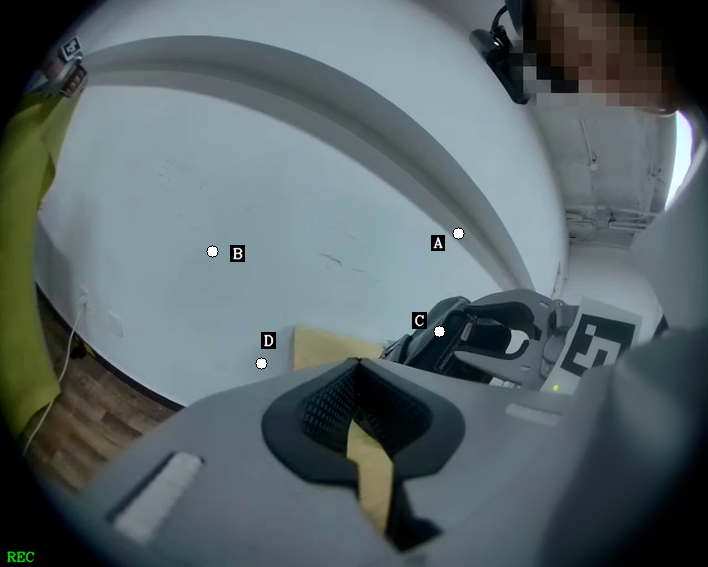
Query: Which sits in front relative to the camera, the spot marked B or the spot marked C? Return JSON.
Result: {"estimate": "spot marked C"}
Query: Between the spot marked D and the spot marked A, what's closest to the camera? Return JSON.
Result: {"estimate": "spot marked D"}
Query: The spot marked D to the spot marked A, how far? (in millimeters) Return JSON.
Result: {"estimate_mm": 1036}
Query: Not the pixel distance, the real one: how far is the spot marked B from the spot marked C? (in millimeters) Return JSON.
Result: {"estimate_mm": 626}
